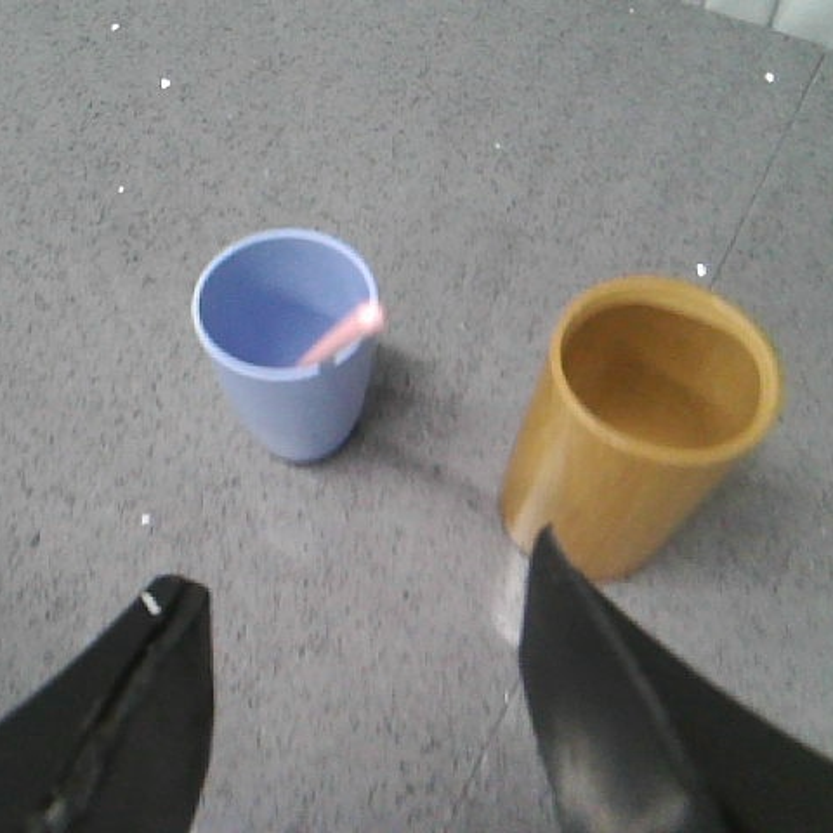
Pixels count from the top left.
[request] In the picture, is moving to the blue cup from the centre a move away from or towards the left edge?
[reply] towards
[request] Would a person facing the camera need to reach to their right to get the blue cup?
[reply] yes
